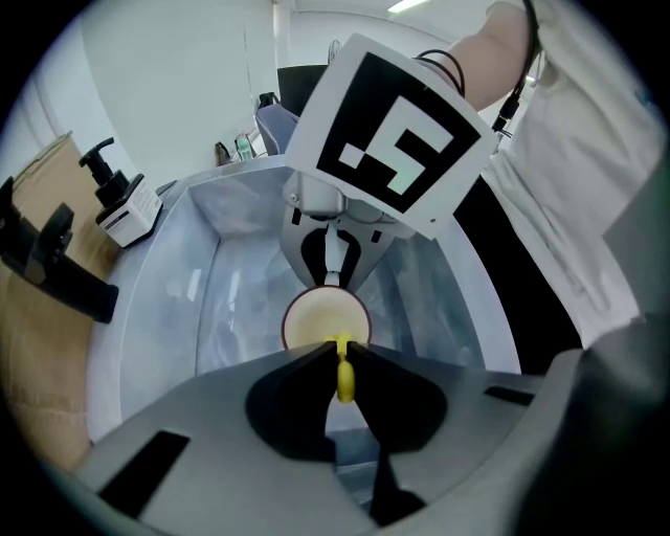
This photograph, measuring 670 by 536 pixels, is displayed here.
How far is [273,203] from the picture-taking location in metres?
0.26

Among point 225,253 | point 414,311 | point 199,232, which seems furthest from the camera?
point 225,253

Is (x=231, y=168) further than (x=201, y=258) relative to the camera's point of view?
No

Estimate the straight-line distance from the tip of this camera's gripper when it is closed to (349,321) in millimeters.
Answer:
25

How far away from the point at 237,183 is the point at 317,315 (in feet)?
0.79

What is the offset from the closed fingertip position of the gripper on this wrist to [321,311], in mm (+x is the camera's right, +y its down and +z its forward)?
(-23, -13, 28)

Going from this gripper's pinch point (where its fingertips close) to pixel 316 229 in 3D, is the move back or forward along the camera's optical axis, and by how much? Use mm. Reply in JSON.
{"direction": "forward", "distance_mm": 28}

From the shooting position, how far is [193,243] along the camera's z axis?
21.6cm

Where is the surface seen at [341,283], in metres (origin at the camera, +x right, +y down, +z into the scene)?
(0.003, 0.018, 0.170)

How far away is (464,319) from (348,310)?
0.347 feet

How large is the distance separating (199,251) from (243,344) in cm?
18.5

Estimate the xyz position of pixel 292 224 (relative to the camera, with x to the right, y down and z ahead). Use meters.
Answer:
(-0.041, -0.037, 0.134)

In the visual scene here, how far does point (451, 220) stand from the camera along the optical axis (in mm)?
163

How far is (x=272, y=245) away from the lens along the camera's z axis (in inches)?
11.47

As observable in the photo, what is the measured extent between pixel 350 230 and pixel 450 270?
102 millimetres

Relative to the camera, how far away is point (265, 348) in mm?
206

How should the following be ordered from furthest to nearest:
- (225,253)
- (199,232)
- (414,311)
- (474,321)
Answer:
(225,253) > (199,232) > (414,311) > (474,321)

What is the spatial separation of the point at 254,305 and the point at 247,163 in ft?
0.78

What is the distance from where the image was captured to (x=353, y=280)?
161mm

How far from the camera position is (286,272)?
26.5 centimetres

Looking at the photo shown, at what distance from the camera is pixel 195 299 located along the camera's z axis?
0.695 ft

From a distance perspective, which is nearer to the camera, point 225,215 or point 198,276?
point 198,276

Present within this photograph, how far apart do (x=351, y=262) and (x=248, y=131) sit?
71.42 inches

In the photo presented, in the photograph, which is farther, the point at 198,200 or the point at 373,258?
the point at 198,200

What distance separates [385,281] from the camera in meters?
0.26

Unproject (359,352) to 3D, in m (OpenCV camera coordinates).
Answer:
(0.010, 0.041, 0.070)

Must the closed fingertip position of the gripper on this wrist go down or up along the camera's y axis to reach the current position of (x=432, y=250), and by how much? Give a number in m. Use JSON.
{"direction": "up", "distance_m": 0.071}
